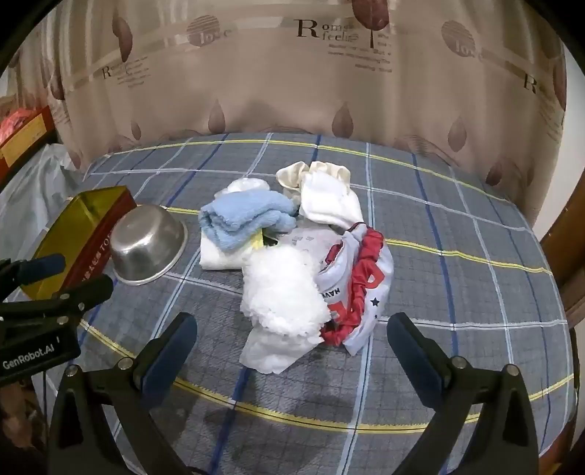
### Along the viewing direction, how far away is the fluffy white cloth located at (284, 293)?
approximately 14.8 cm

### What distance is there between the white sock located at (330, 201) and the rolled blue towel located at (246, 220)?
approximately 9.7 cm

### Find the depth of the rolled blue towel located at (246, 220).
approximately 21.8 cm

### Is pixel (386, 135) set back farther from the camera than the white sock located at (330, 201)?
yes

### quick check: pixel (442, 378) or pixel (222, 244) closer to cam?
pixel (442, 378)

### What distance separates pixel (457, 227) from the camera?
approximately 29.6 cm

